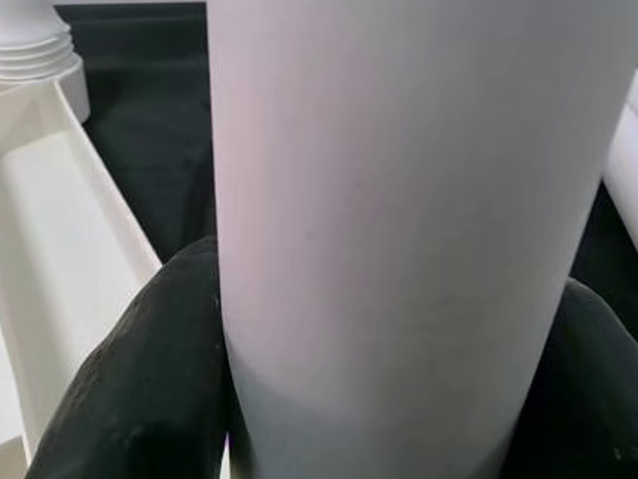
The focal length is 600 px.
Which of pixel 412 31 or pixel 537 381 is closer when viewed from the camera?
pixel 412 31

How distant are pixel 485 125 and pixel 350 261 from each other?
0.016 meters

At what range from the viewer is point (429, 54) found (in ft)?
0.154

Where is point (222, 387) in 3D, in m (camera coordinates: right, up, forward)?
(-0.010, -0.016, 0.065)

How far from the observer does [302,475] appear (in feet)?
0.214

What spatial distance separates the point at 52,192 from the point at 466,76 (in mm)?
328

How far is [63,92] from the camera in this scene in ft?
1.215

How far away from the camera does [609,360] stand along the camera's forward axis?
2.48 inches

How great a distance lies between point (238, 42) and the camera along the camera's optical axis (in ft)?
0.168

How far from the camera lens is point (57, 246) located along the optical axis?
0.298 m

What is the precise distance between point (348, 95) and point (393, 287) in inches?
0.67

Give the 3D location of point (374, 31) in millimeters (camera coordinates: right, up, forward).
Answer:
(4, 16, 46)

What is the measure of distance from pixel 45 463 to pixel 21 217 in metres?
0.286

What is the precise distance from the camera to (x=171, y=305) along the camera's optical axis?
69 millimetres

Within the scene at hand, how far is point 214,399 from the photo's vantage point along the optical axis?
6.2cm

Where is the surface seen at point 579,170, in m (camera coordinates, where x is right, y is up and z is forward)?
(0.023, 0.006, 0.054)

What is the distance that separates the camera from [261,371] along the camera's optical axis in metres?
0.061

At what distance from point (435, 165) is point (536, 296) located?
0.017m

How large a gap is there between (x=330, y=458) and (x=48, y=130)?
1.183 ft
